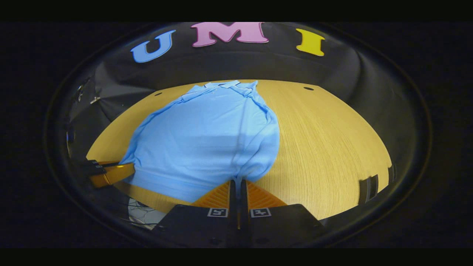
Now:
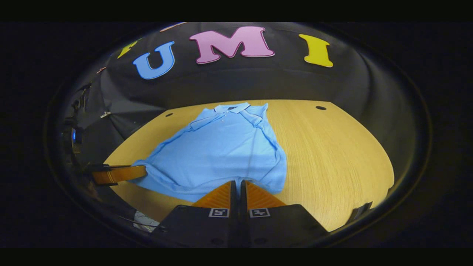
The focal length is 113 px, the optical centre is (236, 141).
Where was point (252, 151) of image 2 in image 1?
[245, 115]
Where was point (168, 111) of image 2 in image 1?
[157, 91]
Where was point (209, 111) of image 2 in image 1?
[199, 87]
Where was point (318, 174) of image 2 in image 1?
[310, 137]
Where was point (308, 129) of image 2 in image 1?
[296, 102]
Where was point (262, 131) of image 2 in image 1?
[252, 99]
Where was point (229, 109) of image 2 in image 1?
[219, 85]
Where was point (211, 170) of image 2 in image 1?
[205, 130]
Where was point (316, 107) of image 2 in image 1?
[304, 87]
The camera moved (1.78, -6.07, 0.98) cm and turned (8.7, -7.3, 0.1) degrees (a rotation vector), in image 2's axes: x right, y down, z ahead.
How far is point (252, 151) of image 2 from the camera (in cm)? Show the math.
In image 1: (245, 115)
Lens distortion: too large to triangulate
Estimated depth ≈ 26.8 cm
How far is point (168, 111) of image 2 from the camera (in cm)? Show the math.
In image 1: (157, 91)
Lens distortion: too large to triangulate
Estimated depth ≈ 73.9 cm
